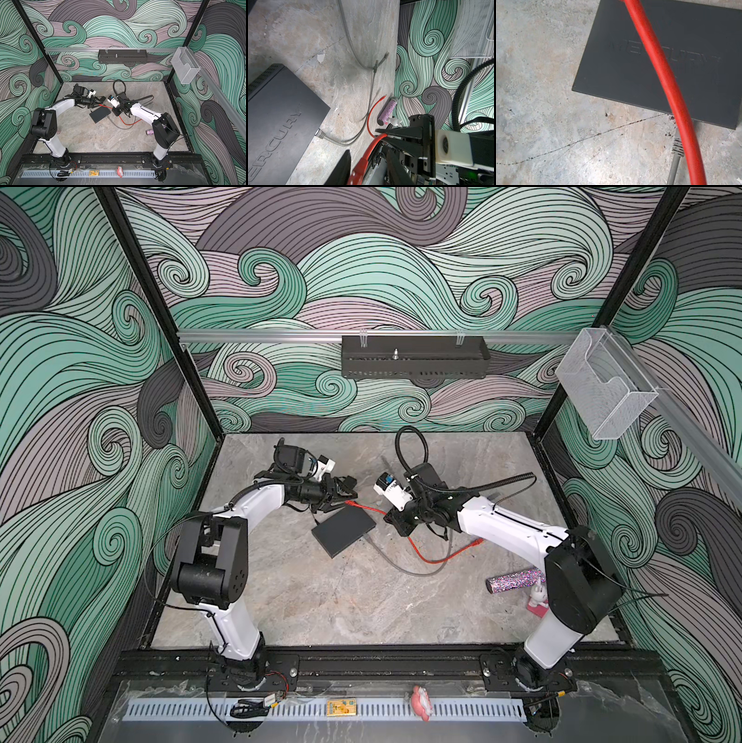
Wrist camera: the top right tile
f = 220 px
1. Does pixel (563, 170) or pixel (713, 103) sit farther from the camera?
Pixel (563, 170) is further away.
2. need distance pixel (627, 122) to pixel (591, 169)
I get 55 mm.
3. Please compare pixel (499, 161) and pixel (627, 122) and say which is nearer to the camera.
Pixel (627, 122) is closest.
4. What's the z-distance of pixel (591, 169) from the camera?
Looks like 246 mm.
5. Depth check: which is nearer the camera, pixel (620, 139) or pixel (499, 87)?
Pixel (620, 139).
